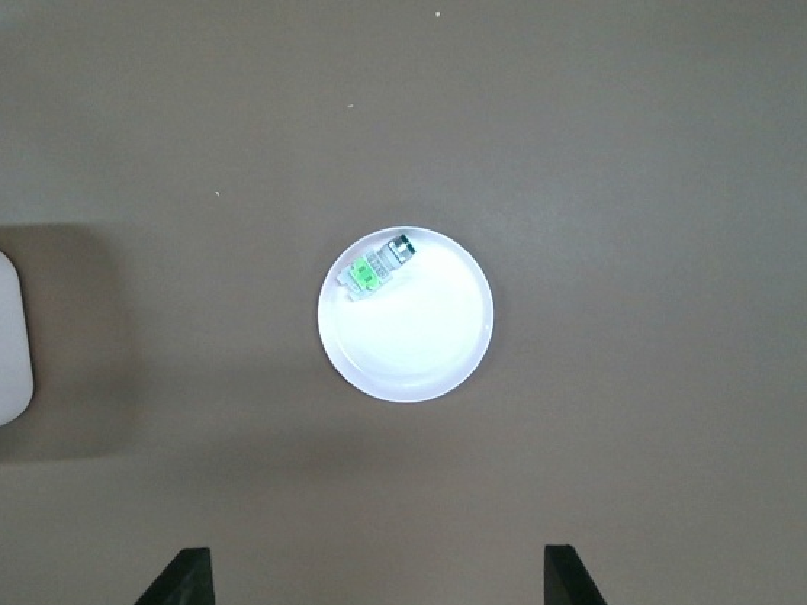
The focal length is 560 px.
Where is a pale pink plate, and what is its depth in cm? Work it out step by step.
Pixel: (421, 348)
Endpoints: (317, 314), (494, 314)
Span in the image = 494 - 317 = 177 px
True span ≈ 18.7 cm
Depth = focal length * true span / span in the image = 560 * 18.7 / 177 = 59.2 cm
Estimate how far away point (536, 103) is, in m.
0.58
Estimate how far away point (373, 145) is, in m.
0.59
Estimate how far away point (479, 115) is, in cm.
58.3
